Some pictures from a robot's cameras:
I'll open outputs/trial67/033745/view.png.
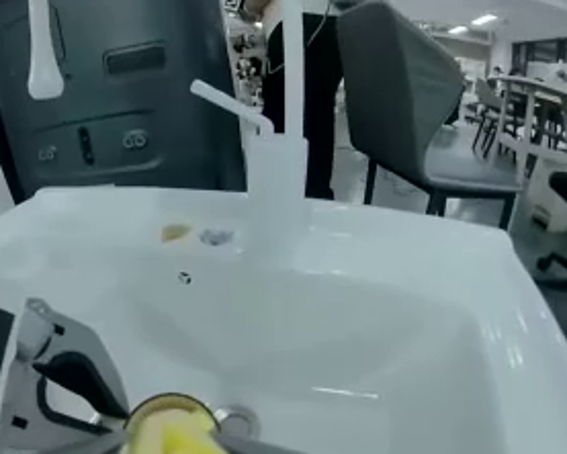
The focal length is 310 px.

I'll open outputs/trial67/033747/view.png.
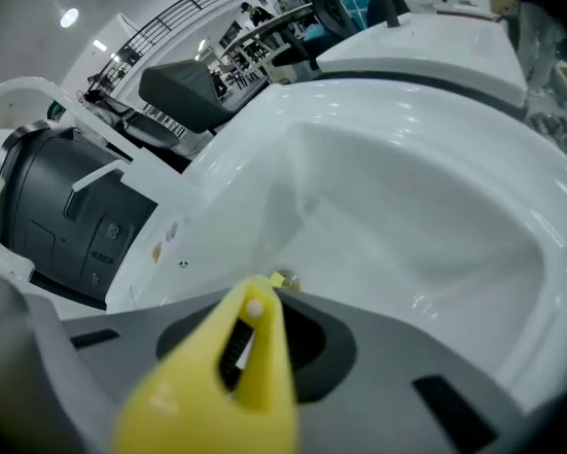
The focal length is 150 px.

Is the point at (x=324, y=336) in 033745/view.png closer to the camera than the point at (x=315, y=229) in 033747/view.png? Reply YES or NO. NO.
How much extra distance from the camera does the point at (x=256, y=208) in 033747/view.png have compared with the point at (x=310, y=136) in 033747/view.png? 2.4 inches.
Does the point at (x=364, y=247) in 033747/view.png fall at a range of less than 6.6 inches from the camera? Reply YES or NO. NO.
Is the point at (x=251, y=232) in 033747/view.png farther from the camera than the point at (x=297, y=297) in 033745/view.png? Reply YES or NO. NO.
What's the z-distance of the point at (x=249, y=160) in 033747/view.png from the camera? 7.7 inches.
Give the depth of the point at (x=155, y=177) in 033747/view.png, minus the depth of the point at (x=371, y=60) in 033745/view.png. -24.8 inches.
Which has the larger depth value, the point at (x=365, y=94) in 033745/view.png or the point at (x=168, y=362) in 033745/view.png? The point at (x=365, y=94) in 033745/view.png.
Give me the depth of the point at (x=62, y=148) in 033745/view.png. 22.6 inches.
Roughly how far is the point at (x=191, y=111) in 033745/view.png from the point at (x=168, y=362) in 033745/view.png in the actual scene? 19.1 inches.
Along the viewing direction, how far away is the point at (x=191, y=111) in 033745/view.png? 23.7 inches.
